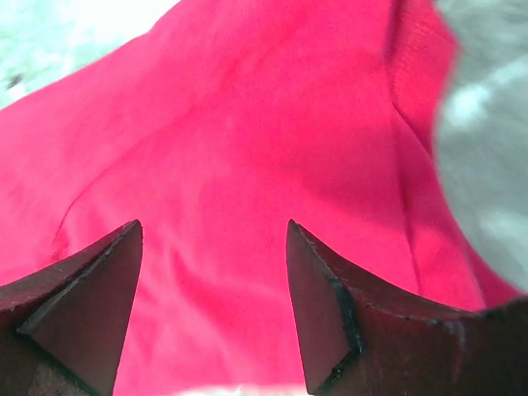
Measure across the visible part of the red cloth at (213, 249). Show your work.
True size ≈ 22.2 cm
Endpoints: (127, 43), (271, 385)
Size in the image = sqrt((271 - 127)^2 + (385 - 43)^2) = 371 px
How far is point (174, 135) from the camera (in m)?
0.202
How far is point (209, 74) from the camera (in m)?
0.185
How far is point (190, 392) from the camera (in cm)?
27.3
